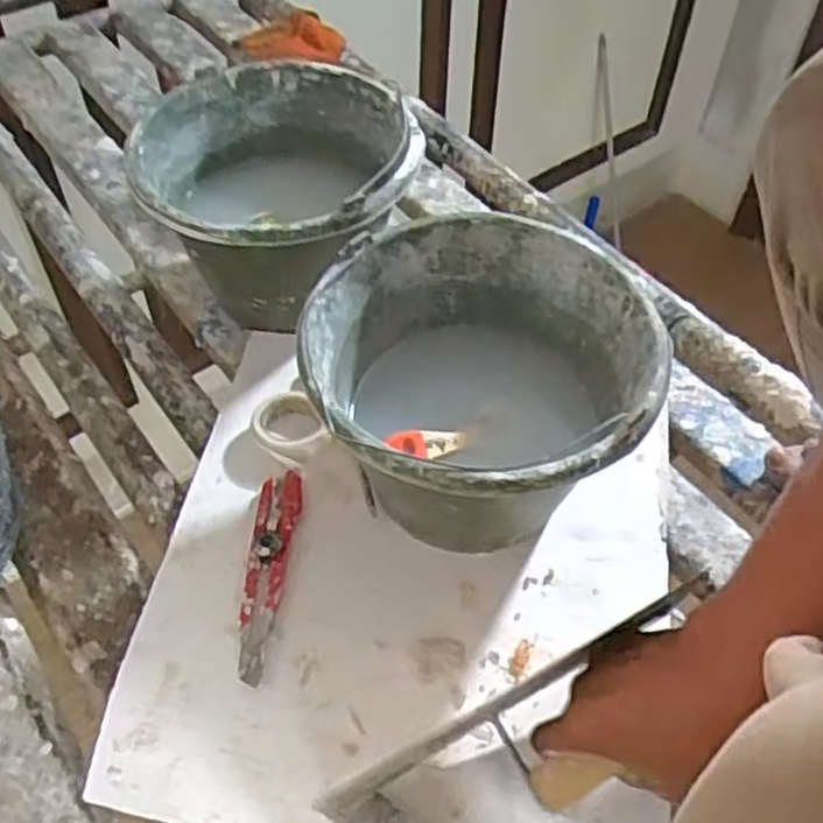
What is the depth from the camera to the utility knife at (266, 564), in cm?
65.4
